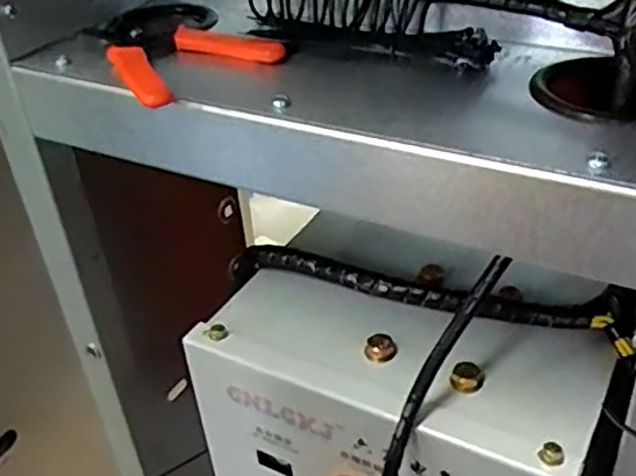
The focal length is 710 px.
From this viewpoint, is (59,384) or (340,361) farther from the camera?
(59,384)

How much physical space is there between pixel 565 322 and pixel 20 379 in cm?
143.1

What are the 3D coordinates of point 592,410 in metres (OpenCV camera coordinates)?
(0.161, 0.102, 0.415)

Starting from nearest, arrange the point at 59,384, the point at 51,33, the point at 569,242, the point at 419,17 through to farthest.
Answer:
the point at 569,242 → the point at 419,17 → the point at 51,33 → the point at 59,384

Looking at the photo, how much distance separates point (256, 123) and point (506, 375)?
0.728 feet

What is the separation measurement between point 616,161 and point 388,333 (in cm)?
20.6

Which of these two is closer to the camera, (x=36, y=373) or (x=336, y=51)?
(x=336, y=51)

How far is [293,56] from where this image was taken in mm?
461

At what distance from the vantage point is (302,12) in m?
0.511

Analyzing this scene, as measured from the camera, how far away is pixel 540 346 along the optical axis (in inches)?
18.40

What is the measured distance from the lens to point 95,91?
439 mm

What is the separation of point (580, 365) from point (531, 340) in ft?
0.117

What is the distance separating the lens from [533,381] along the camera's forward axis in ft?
1.453

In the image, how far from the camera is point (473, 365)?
44.6 centimetres

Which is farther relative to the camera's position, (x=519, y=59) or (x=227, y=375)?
(x=227, y=375)

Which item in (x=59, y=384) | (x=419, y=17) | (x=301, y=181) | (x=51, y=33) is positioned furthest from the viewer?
(x=59, y=384)

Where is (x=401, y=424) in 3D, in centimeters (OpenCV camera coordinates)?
(5.0, 11.0, 42.1)

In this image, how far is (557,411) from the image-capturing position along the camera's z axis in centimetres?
41.9

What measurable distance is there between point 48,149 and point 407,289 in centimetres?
28.1

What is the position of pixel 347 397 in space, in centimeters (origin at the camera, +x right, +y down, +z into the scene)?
(1.8, 10.1, 45.0)

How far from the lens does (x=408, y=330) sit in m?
0.481

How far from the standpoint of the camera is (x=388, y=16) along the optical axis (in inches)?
18.33

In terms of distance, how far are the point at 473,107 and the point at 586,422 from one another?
0.649 ft
